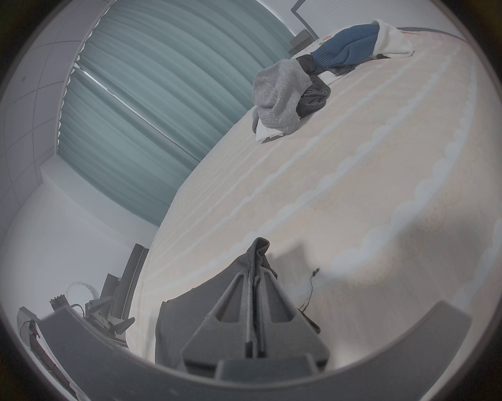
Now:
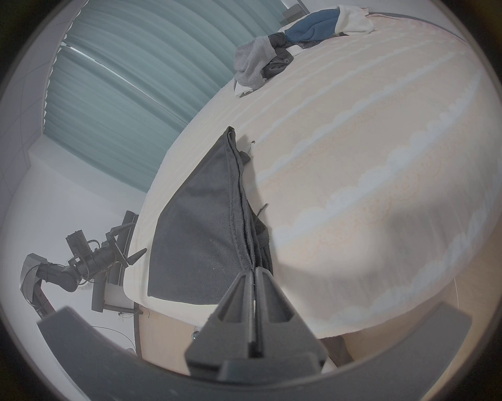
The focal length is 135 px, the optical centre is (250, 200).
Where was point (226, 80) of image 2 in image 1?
[237, 115]
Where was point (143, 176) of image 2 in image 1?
[155, 210]
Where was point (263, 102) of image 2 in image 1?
[316, 165]
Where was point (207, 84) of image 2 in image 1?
[220, 120]
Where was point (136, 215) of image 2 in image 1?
[145, 250]
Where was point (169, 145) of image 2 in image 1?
[181, 181]
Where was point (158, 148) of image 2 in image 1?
[170, 184]
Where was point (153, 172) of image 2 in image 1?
[164, 207]
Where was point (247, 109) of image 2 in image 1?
[283, 170]
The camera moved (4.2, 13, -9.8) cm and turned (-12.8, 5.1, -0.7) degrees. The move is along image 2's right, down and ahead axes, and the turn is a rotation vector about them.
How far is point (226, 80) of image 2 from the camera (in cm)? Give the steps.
Match in image 1: (237, 115)
Lens distortion: too large to triangulate
Depth ≈ 110.6 cm
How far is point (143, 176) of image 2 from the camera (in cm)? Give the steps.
Match in image 1: (155, 210)
Lens distortion: too large to triangulate
Depth ≈ 187.5 cm
